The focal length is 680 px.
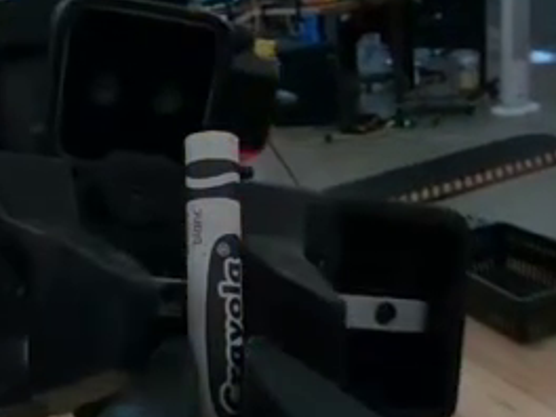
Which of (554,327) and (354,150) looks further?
(354,150)

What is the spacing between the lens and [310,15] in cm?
525.5

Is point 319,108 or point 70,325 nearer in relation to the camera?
point 70,325

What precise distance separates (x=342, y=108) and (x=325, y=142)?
0.390m

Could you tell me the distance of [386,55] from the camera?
518.0cm

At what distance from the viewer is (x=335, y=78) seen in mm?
4926

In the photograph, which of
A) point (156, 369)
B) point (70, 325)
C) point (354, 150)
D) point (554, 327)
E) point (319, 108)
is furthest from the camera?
point (319, 108)

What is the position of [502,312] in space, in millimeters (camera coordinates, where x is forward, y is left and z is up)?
(647, -195, -94)

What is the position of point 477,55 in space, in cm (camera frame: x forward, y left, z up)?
(489.2, -128.4, 100.4)

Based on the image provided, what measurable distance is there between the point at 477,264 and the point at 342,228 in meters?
0.605

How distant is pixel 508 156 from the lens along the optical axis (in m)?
3.813

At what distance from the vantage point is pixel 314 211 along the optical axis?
193mm

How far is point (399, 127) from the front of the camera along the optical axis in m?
4.774

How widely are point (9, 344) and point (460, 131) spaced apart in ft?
14.930

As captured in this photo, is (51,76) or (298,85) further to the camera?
(298,85)

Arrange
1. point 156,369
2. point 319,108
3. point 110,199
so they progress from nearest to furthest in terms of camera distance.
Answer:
1. point 156,369
2. point 110,199
3. point 319,108

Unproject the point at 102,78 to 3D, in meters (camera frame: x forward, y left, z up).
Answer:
(0.192, 0.050, 0.037)

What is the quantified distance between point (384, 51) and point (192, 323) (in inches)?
207.25

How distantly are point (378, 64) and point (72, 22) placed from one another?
203.27 inches

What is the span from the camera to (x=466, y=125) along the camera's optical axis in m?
4.588

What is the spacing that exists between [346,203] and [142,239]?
0.060 meters

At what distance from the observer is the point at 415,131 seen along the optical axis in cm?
459.8

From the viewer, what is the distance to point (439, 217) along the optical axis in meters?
0.204
